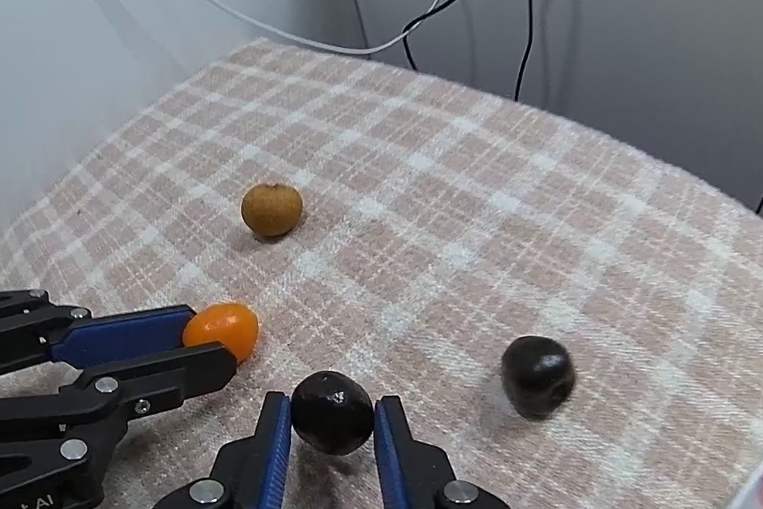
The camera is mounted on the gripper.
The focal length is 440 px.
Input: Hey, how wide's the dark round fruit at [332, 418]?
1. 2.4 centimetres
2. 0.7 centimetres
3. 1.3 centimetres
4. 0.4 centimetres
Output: 1
